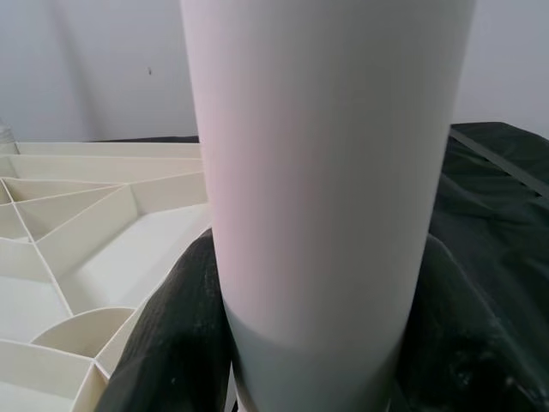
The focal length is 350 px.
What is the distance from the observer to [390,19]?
44mm

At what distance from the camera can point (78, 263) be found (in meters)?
0.254

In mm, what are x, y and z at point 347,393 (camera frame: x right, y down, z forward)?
(13, 34, 60)

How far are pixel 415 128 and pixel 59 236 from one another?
0.267m

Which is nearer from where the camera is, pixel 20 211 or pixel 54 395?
pixel 54 395

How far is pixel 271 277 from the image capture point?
53mm

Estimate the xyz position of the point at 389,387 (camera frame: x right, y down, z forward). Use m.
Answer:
(0.022, 0.035, 0.065)

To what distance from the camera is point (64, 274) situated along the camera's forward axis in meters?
0.241

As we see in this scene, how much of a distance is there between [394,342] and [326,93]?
4.4 centimetres

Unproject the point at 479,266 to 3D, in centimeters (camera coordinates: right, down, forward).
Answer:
(13.5, 4.3, 22.5)

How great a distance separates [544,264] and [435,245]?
8.37 inches

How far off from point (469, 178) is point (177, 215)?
0.919ft

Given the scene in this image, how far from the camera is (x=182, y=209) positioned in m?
0.328

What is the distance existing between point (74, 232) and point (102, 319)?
0.129m

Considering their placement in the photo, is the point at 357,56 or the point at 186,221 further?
the point at 186,221

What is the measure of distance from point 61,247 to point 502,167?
0.410 metres

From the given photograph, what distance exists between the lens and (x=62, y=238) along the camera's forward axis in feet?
0.825

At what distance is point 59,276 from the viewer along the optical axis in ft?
0.773

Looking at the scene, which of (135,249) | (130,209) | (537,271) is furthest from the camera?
(130,209)

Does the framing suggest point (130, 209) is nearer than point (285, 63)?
No

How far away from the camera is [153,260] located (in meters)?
0.250

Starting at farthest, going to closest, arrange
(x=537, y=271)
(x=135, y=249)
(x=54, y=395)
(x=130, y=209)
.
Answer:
1. (x=130, y=209)
2. (x=135, y=249)
3. (x=537, y=271)
4. (x=54, y=395)

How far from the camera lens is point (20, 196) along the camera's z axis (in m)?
0.352
